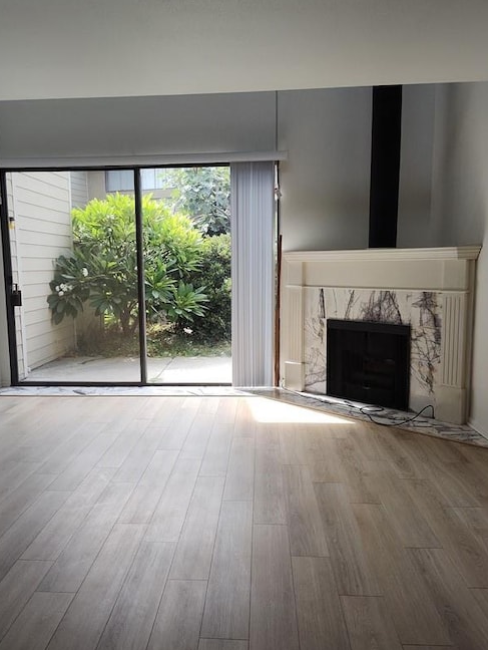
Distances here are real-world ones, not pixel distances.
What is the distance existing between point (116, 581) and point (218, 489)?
1.00 meters

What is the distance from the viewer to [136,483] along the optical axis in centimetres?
320

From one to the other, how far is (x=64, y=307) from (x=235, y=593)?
14.6ft

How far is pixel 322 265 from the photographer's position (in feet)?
16.9

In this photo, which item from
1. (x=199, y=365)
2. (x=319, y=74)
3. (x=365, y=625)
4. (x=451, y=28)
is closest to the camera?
(x=365, y=625)

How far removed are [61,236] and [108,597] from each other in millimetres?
4536

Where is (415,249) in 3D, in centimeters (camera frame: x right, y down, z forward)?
(136, -60, 446)

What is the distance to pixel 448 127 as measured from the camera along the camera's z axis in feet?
15.9

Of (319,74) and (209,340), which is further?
(209,340)

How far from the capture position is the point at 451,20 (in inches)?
94.1

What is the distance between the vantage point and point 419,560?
7.77ft

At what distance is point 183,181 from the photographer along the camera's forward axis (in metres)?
6.32

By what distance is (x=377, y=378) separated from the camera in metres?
4.89

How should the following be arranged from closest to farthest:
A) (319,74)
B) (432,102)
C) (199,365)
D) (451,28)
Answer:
(451,28), (319,74), (432,102), (199,365)

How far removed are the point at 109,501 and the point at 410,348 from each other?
2.83 m

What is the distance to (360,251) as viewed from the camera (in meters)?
4.75

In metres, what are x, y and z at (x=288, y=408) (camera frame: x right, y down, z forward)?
(0.38, 0.73, 4.83)

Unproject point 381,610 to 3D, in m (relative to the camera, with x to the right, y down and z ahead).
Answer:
(0.50, 1.04, 2.02)

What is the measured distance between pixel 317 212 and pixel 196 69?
2682mm

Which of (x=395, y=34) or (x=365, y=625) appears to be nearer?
(x=365, y=625)

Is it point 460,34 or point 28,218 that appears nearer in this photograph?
point 460,34

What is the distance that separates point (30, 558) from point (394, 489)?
1945 mm

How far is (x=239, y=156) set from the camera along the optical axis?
5273 mm
